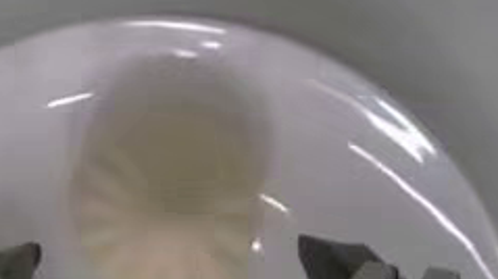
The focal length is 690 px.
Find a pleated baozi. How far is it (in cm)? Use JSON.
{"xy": [169, 196], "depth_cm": 25.9}
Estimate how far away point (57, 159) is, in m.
0.291
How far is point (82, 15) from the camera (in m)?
0.303
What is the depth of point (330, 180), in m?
0.294
